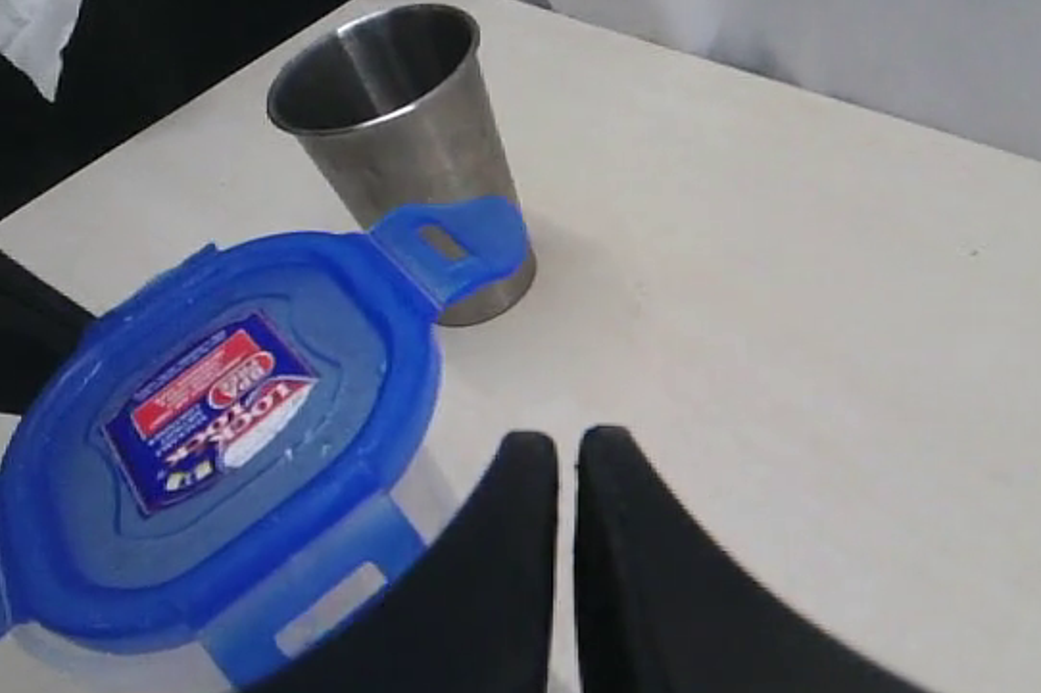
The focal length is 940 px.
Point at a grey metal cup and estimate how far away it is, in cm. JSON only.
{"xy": [425, 108], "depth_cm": 34.1}
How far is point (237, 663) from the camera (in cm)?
14.4
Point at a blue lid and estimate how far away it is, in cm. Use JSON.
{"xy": [223, 415], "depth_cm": 16.9}
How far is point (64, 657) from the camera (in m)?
0.159
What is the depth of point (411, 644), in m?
0.068
